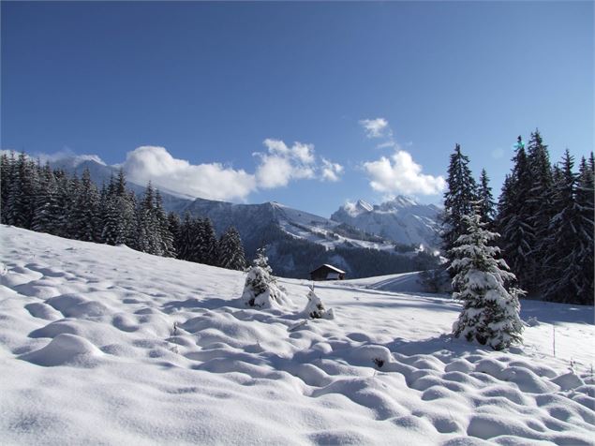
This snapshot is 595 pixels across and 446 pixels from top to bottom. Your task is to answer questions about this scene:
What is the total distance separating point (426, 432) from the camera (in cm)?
388

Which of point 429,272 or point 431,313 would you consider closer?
point 431,313

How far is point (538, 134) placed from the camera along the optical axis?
37.0 meters

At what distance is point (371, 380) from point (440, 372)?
1.89m

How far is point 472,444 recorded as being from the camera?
3.60 meters

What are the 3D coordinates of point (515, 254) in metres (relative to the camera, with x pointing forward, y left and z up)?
(33.16, -19.56, -2.81)

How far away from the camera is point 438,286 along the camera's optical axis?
128ft

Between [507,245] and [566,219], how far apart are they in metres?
4.96

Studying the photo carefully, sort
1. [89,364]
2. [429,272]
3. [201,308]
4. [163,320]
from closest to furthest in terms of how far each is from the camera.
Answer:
1. [89,364]
2. [163,320]
3. [201,308]
4. [429,272]

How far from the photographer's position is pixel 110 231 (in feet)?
151

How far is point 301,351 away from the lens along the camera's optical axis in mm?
6473

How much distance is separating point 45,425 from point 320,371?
138 inches

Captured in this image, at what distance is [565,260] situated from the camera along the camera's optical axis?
28688 mm

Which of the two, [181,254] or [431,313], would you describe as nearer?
[431,313]

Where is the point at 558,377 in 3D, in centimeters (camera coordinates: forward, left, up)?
(657, -464, -274)

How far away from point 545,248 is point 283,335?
32.8 meters

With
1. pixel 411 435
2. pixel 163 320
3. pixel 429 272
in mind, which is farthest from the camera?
pixel 429 272

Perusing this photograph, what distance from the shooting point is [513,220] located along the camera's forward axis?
3362 centimetres

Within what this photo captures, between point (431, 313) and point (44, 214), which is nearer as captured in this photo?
point (431, 313)

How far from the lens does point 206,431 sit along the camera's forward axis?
10.7 ft

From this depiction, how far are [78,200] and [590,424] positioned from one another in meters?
52.5

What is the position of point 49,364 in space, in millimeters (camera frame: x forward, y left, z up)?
(4387, 2943, -1671)

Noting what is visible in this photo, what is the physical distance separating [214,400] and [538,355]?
7.85 meters
